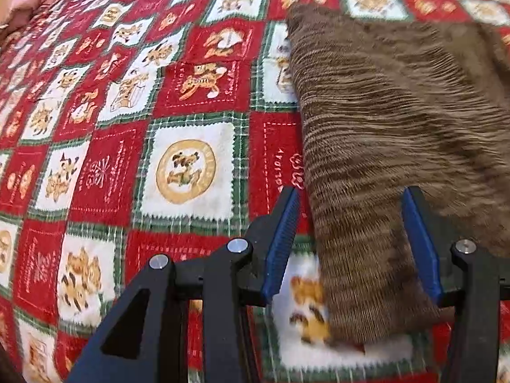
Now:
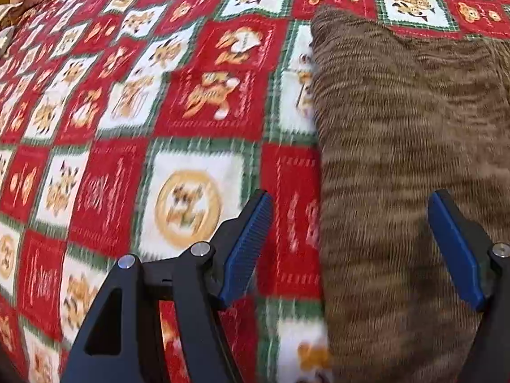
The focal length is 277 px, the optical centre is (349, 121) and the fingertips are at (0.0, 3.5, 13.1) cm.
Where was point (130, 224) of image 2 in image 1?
[132, 190]
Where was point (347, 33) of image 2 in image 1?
[316, 19]
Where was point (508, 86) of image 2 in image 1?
[456, 53]
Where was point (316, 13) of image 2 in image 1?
[289, 11]
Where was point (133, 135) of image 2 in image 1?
[133, 120]
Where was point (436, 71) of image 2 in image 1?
[392, 46]
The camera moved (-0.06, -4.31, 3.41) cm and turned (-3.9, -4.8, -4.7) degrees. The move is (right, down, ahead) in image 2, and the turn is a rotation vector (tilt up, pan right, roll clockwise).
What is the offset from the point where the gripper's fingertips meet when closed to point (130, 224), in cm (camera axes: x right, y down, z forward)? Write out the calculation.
Same point in image 1: (132, 190)
Lens distortion: too large to triangulate
Depth ≈ 13.7 cm
Right of the camera ≈ -15.2 cm
Down from the camera ≈ 7.1 cm
Offset = (right, down, depth) − fingertips = (-15.2, 7.1, 13.7) − (0.0, 3.5, 13.1) = (-15.2, 3.6, 0.6) cm
Between the fingers? no
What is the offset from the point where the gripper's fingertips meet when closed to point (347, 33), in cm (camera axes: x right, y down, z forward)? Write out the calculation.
Same point in image 1: (316, 19)
Lens distortion: too large to triangulate
Depth ≈ 18.7 cm
Right of the camera ≈ -0.1 cm
Down from the camera ≈ -6.2 cm
Offset = (right, down, depth) − fingertips = (-0.1, -6.2, 18.7) − (0.0, 3.5, 13.1) = (-0.1, -9.7, 5.6) cm
Between the fingers? no
